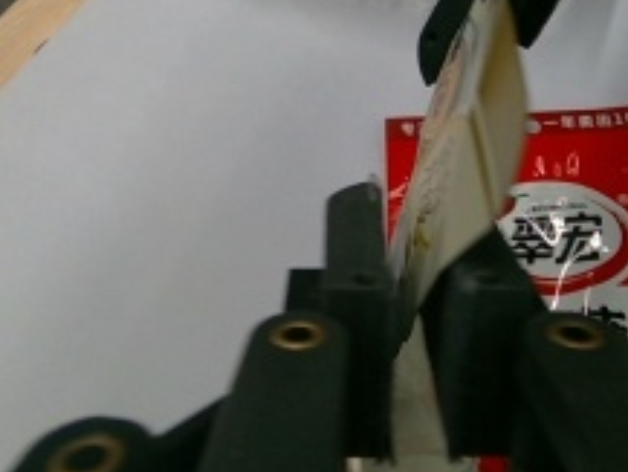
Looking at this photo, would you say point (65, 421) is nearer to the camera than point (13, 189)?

Yep

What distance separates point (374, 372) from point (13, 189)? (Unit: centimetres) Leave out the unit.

35.3

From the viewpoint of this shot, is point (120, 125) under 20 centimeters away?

Nope

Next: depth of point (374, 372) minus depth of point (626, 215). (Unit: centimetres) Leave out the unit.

-21.8

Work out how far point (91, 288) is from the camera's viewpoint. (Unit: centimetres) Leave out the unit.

33.1

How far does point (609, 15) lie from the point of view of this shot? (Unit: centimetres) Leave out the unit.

37.1

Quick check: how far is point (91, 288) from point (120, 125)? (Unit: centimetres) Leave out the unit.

11.2

